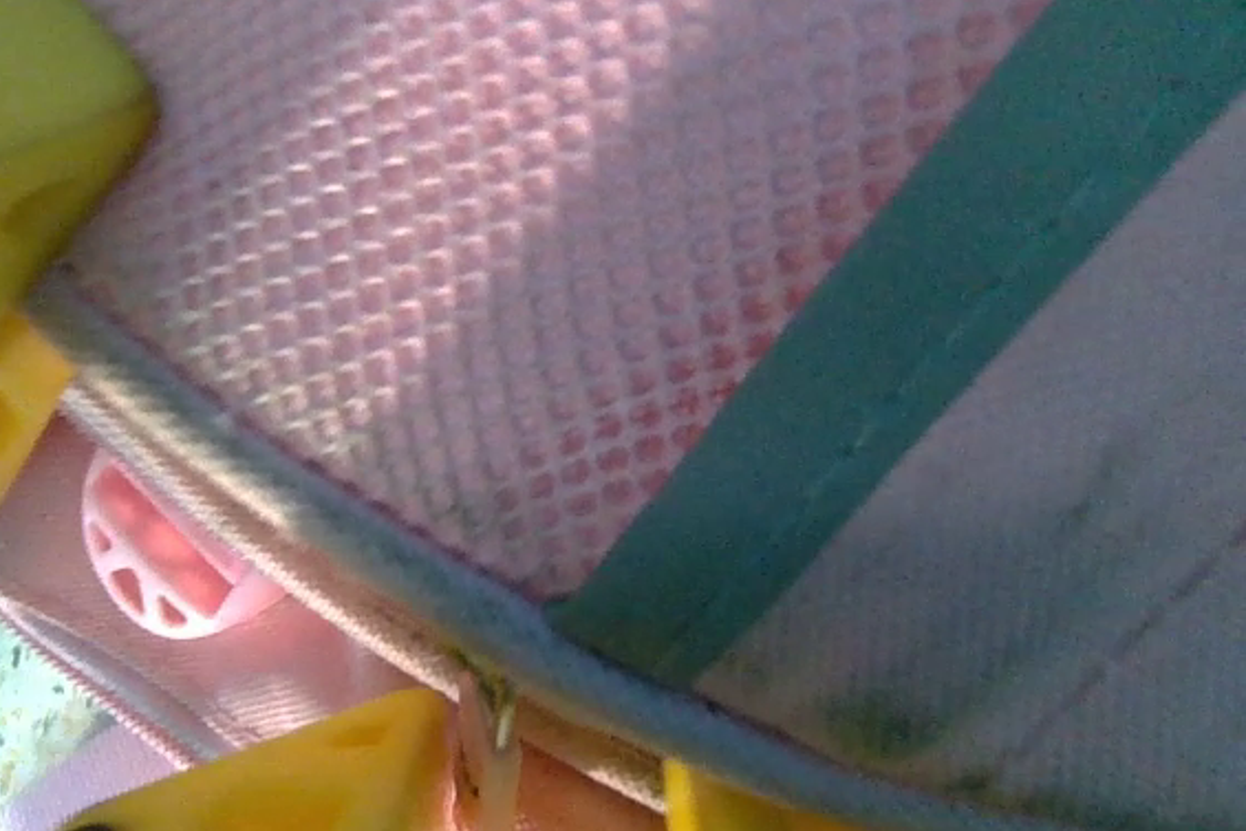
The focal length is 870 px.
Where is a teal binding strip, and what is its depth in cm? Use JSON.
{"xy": [894, 298], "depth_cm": 5.7}
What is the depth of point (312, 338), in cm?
6.5
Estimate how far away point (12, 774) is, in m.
0.174
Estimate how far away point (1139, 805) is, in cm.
6.1
